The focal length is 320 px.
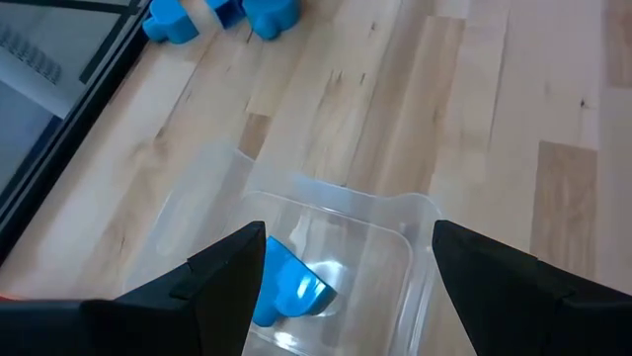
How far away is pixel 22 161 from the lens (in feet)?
5.040

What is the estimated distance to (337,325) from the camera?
261 mm

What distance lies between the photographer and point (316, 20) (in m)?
0.403

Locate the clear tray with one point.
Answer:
(395, 212)

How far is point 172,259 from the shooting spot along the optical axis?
0.307 metres

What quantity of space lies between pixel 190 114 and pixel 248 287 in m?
0.333

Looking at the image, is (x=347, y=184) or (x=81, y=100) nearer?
(x=347, y=184)

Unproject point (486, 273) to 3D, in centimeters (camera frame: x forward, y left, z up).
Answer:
(7.8, -4.1, -2.3)

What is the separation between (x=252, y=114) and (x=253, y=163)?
0.063 metres

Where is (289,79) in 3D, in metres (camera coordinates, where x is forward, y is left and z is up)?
(0.371, 0.034, 0.117)

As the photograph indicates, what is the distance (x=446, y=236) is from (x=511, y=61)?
1.053 feet

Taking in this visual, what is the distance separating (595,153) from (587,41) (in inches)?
5.25

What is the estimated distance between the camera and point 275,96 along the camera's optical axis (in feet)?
1.197

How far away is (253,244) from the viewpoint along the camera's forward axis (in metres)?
0.091

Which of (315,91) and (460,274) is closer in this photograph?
(460,274)

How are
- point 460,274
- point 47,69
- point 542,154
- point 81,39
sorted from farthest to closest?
1. point 81,39
2. point 47,69
3. point 542,154
4. point 460,274

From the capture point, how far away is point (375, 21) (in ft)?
1.267

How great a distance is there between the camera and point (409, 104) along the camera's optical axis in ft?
1.092
